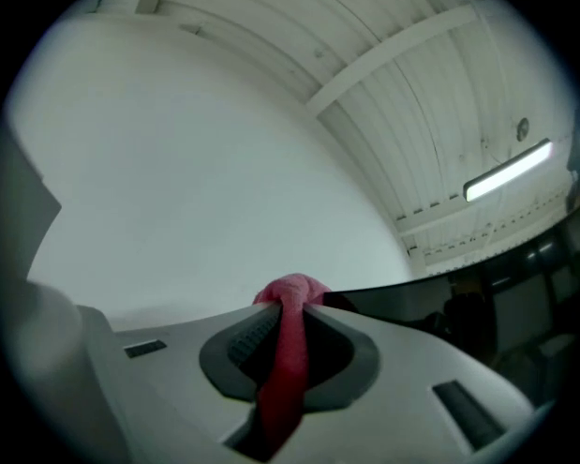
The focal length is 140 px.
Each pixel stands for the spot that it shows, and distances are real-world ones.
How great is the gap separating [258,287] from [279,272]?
0.171 feet

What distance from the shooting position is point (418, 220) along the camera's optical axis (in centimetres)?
140.7

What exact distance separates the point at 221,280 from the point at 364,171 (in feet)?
4.67

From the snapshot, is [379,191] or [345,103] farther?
[379,191]

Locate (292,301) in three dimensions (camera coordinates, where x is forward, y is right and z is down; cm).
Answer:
(9.9, 0.2, 5.2)

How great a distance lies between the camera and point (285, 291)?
0.10 metres

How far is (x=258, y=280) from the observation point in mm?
224

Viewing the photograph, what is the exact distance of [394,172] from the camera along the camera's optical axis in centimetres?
110.4

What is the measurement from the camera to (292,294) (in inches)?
4.05

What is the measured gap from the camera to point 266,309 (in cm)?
8.9

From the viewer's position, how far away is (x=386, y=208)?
1478mm

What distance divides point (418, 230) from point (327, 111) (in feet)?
5.73

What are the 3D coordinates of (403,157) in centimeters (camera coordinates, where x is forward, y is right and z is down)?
(96.3, 99.9, -65.7)

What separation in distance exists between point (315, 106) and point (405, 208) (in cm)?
148.9

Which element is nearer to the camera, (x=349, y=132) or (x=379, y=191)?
(x=349, y=132)

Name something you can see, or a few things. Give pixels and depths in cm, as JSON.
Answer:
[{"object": "pink cloth", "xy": [289, 295], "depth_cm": 10.3}]

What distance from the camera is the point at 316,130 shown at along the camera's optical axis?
26.06 inches
